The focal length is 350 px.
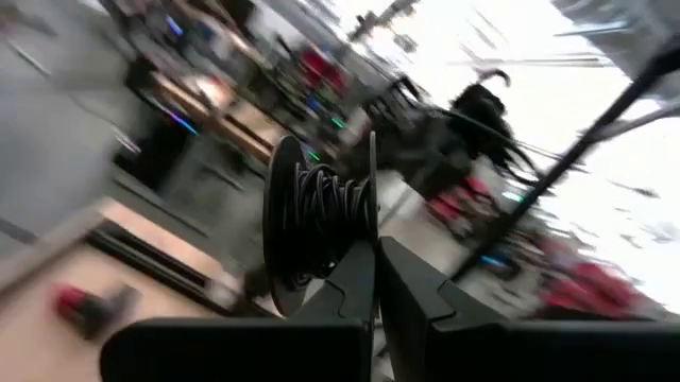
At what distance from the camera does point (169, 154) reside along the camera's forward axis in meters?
2.243

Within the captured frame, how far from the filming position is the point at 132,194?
2.179 metres

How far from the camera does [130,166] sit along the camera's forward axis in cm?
230.7

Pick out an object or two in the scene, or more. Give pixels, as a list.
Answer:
- wound wire (324, 206)

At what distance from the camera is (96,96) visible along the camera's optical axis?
9.408 ft

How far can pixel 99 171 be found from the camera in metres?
2.149

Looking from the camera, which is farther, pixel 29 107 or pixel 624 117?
pixel 29 107

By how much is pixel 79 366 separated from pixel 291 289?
0.610m

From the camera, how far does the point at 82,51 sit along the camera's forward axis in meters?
3.376

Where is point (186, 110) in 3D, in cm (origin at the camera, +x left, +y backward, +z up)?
(90.4, -199.0, 48.3)

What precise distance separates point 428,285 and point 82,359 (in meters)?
0.674

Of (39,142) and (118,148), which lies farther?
(118,148)

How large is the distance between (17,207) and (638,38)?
3661 millimetres

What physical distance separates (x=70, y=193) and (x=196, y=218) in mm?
740

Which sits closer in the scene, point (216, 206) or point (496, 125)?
point (496, 125)

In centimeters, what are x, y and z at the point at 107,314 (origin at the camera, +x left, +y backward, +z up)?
(38.3, -55.7, -19.8)

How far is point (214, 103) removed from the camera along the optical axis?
85.31 inches

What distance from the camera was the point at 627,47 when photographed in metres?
2.295
